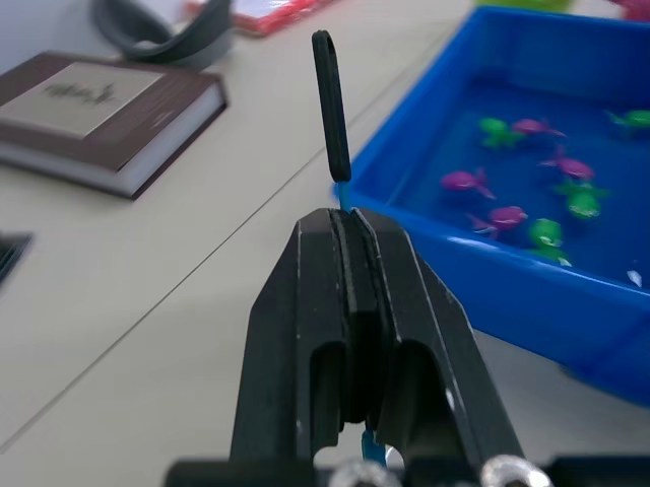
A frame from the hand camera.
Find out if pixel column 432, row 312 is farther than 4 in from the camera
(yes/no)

no

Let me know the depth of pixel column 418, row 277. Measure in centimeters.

Somewhere near 7 cm.

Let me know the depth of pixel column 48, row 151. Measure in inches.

Pixel column 48, row 151 sits about 14 in away.

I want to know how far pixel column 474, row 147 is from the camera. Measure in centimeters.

I'd estimate 33 cm.

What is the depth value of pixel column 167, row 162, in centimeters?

38 cm, roughly.

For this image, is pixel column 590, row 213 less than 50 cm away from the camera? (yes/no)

yes

